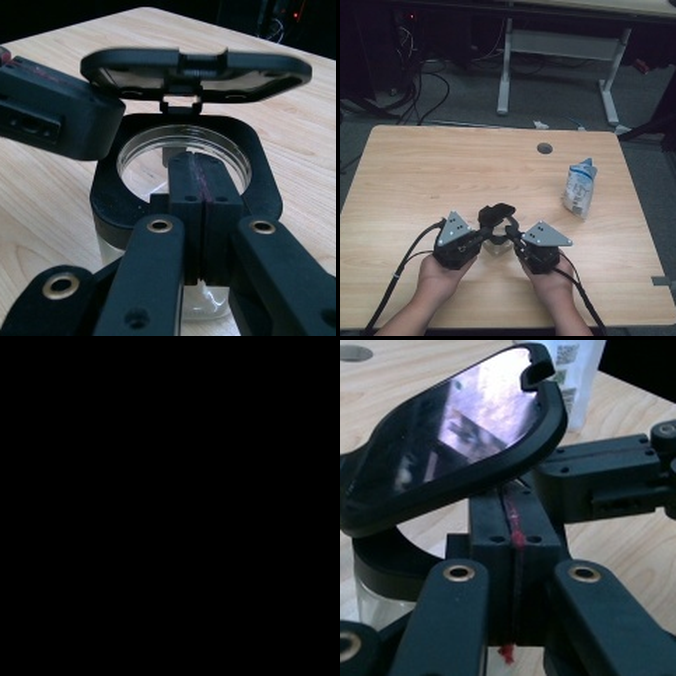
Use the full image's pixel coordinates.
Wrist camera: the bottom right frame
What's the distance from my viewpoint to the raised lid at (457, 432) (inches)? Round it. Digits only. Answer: 4
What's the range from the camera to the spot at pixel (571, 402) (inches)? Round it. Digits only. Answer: 13
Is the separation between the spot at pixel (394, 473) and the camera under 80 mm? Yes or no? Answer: no
